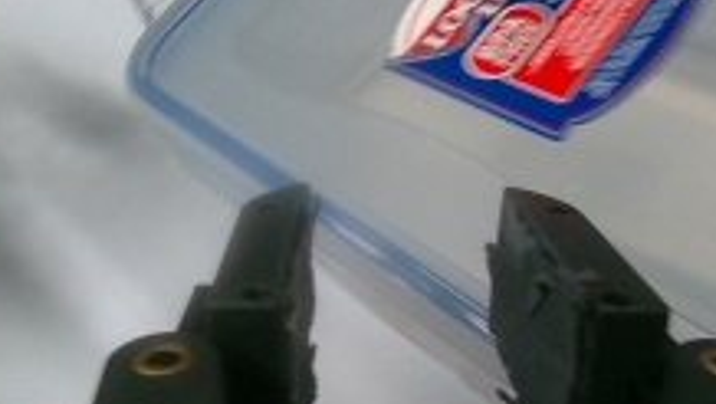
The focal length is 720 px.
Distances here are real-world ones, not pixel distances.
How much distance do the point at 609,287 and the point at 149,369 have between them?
4.7 centimetres

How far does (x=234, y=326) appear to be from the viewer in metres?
0.073

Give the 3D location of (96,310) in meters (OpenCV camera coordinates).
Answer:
(-0.085, 0.035, 0.229)

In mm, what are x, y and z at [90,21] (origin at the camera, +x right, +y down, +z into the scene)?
(-133, -90, 352)

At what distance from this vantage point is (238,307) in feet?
0.237

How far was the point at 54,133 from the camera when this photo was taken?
0.298m

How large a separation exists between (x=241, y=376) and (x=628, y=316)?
39mm

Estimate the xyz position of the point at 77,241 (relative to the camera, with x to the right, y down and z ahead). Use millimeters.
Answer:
(-100, 14, 252)

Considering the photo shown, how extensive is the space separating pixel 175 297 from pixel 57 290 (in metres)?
0.045

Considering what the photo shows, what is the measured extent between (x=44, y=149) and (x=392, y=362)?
0.595 ft

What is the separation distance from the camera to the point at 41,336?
0.226m

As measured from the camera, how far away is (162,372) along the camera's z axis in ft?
0.219

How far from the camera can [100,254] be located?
24.6 cm

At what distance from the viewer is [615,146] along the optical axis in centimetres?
18.8

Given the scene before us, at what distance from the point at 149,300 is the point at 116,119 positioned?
0.327 feet

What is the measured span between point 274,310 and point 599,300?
33 mm

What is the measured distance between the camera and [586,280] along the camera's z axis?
7.6cm

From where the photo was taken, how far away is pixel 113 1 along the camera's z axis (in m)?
0.359
